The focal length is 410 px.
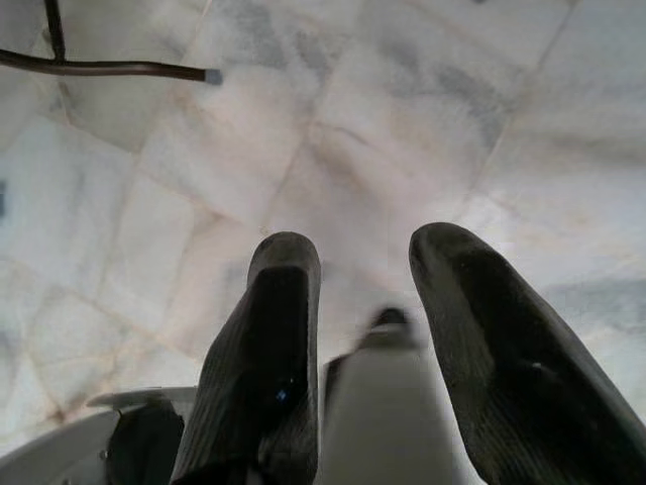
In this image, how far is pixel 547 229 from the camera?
0.591m

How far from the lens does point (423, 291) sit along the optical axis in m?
0.093

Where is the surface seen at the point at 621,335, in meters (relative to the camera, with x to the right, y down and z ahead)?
(0.418, 0.136, 0.571)

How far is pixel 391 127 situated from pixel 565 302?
0.364 meters

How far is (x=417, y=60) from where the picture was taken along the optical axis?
636mm

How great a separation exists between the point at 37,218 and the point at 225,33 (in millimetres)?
519

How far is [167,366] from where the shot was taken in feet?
2.347

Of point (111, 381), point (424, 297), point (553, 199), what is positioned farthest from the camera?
point (111, 381)

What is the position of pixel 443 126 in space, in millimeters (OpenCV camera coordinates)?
(183, -171, 623)

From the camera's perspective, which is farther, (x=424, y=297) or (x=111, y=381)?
(x=111, y=381)

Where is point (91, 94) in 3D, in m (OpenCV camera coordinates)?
(-0.461, -0.286, 0.804)

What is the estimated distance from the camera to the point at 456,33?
62.5cm

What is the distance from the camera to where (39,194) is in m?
0.814

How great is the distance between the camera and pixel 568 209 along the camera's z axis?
1.920ft

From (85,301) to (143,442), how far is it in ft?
1.709

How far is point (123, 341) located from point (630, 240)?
0.831 m

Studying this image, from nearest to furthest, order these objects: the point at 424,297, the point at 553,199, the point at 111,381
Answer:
the point at 424,297 → the point at 553,199 → the point at 111,381

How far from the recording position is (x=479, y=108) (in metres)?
0.613

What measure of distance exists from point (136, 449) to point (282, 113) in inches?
20.60

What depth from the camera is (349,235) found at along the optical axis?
2.130 ft

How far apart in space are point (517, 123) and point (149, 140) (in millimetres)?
625

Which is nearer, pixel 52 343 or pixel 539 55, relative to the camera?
pixel 539 55

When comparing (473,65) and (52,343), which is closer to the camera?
(473,65)
